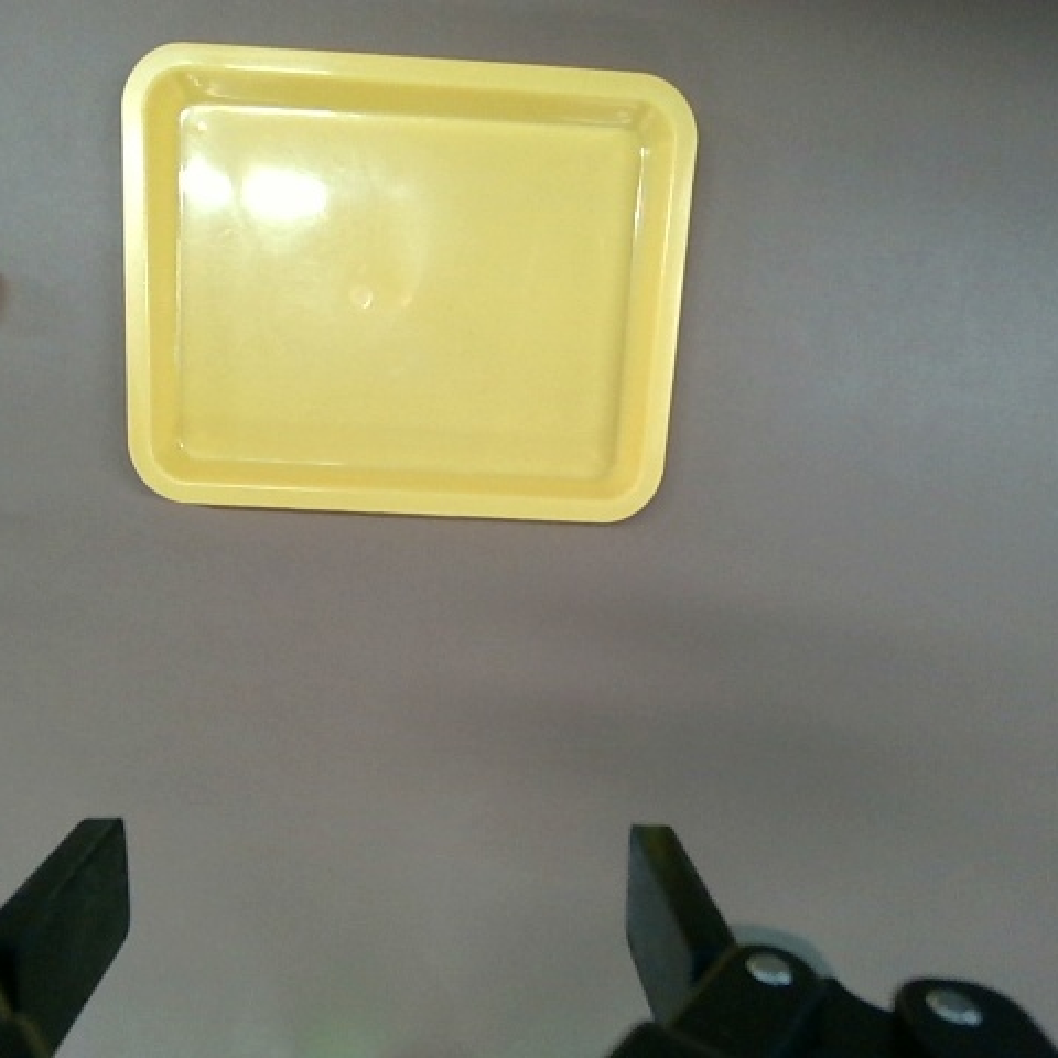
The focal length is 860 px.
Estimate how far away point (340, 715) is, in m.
0.581
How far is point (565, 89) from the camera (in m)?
0.498
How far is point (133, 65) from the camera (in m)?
0.508
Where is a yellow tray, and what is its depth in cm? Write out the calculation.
Pixel: (411, 283)
Edges: (125, 271), (682, 297)
Apparent size = √((682 − 125)² + (297 − 271)²) = 558 px
True size ≈ 33.7 cm
Distance = focal length × true size / apparent size = 860 × 33.7 / 558 = 51.9 cm
